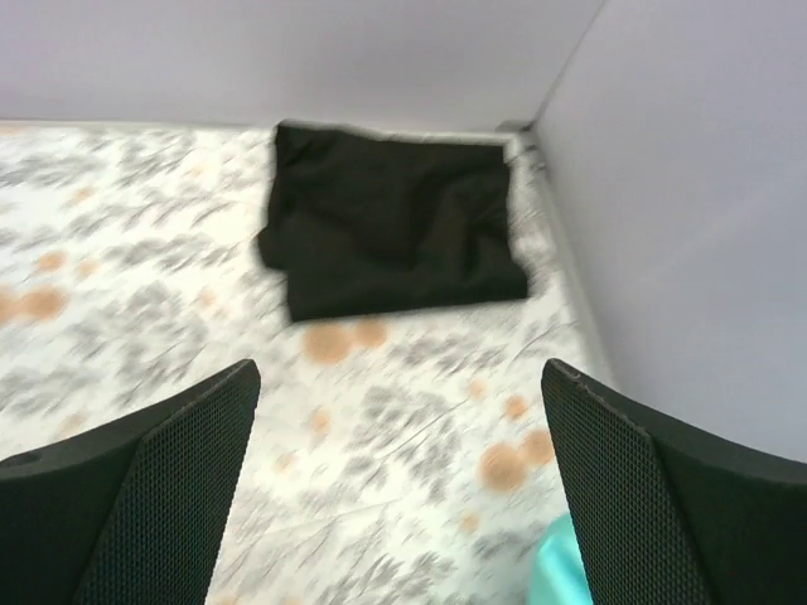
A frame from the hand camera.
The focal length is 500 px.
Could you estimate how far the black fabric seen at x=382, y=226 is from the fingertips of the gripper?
About 0.323 m straight-line.
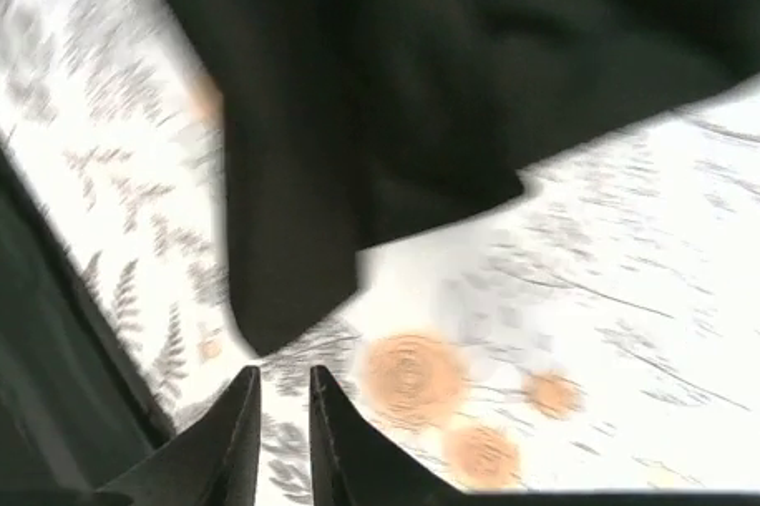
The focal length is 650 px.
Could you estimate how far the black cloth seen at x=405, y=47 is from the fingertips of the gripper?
About 0.148 m straight-line.
